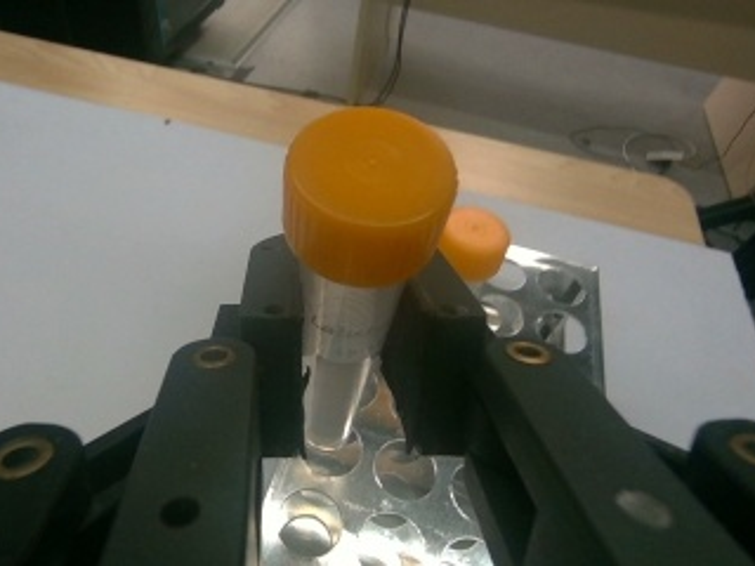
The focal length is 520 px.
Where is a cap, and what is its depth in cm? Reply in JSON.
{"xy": [369, 168], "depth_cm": 5.9}
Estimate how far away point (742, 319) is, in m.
0.298
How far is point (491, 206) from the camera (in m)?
0.346
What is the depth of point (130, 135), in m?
0.373
